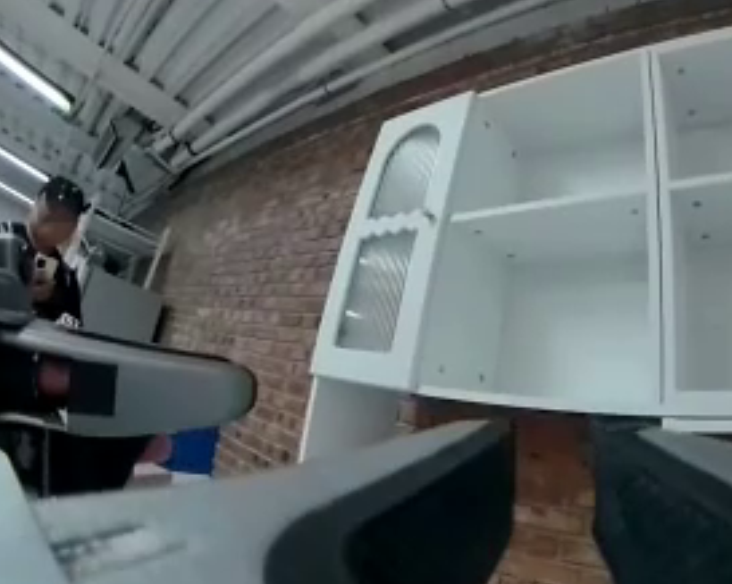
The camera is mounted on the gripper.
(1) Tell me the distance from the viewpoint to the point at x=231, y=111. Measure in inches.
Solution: Estimated at 99.3 in.
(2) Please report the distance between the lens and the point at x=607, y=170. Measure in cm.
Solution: Depth: 76.3 cm.
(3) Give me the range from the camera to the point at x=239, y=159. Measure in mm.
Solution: It's about 2977 mm away.
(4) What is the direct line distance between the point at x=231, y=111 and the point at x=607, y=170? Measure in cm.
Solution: Around 239.6 cm, point to point.
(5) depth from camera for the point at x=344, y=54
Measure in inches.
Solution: It's 66.0 in away.
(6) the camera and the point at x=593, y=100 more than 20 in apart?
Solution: yes
